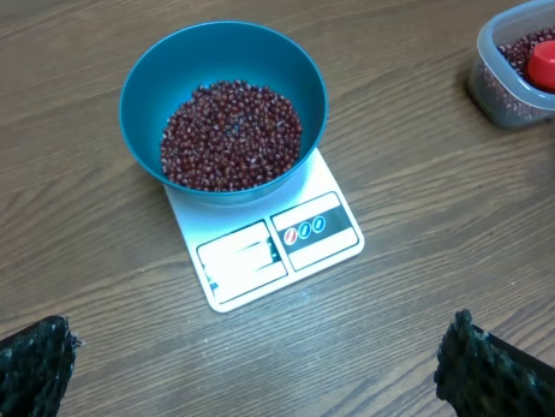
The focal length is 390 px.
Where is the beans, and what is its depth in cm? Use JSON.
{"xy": [230, 131], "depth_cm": 36.7}
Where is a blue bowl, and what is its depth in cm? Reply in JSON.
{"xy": [226, 51], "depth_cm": 36.5}
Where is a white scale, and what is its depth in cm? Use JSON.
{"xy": [237, 255], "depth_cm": 35.1}
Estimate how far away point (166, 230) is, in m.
0.380
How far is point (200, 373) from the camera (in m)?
0.331
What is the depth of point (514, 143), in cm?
41.9
